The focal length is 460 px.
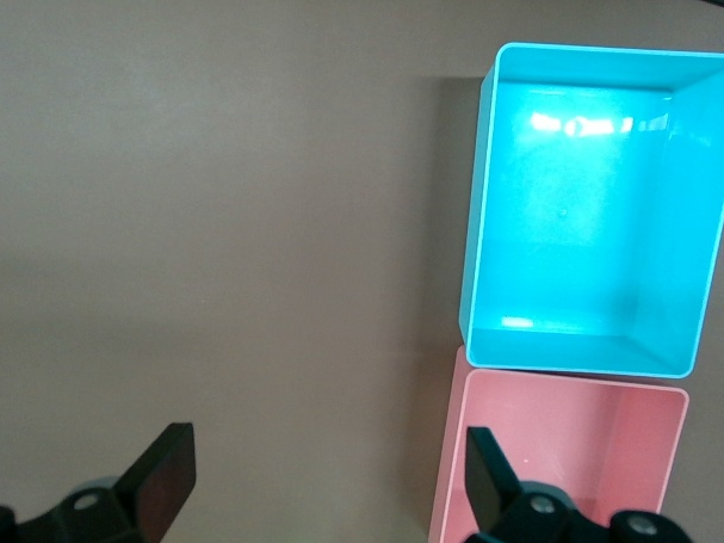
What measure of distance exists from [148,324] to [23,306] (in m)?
0.163

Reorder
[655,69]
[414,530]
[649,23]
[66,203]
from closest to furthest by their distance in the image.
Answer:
[655,69] → [649,23] → [66,203] → [414,530]

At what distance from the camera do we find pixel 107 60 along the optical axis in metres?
0.527

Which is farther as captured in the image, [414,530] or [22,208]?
[414,530]

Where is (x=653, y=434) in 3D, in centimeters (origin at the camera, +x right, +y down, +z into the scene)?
(33.8, 19.0, 53.0)

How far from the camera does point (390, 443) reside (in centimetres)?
61.6

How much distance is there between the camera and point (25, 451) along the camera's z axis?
632 millimetres

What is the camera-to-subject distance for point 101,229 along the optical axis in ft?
1.860

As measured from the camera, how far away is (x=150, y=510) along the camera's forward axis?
0.120m

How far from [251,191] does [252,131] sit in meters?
0.069

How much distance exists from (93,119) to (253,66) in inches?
7.93

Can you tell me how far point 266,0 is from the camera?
51.0cm

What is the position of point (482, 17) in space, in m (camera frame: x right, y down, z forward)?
(0.134, -0.283, 0.508)

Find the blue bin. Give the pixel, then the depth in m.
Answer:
(576, 344), 0.547 m

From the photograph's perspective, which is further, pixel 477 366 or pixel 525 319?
pixel 525 319

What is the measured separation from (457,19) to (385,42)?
83 millimetres

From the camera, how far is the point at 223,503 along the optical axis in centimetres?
64.1

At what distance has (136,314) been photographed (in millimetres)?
588
